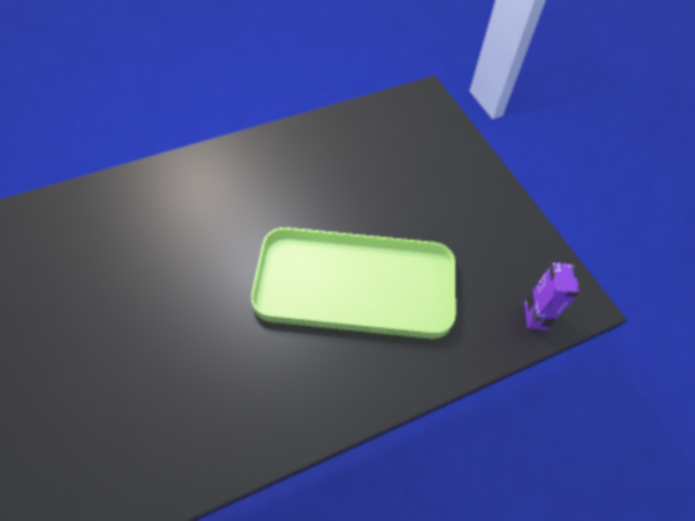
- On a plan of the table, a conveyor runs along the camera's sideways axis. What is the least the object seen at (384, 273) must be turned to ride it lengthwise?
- about 6 degrees
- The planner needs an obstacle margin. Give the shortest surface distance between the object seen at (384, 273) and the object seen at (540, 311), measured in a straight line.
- about 12.9cm
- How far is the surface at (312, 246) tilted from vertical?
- about 89 degrees
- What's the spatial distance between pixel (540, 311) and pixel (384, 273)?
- about 27.5cm
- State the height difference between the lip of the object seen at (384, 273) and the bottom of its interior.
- about 2.2cm
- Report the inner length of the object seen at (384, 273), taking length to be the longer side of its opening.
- about 34.7cm
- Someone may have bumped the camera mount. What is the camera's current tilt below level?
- about 58 degrees
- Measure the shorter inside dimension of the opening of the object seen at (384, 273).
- about 17.8cm
